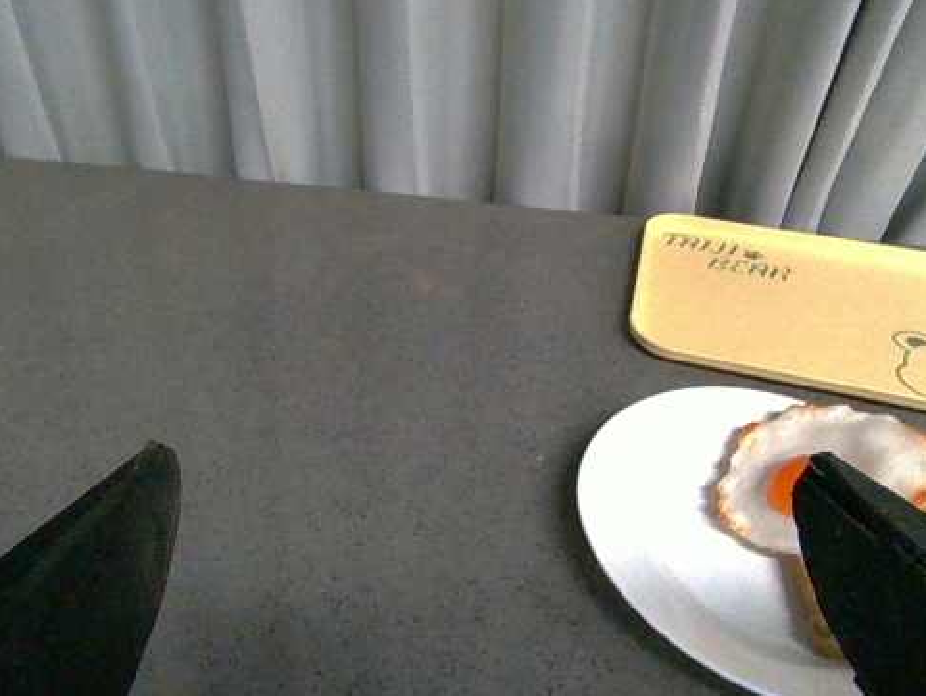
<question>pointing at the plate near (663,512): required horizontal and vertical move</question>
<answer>right: 12.5 cm and down: 22.5 cm</answer>
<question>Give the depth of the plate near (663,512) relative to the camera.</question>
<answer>approximately 40.4 cm</answer>
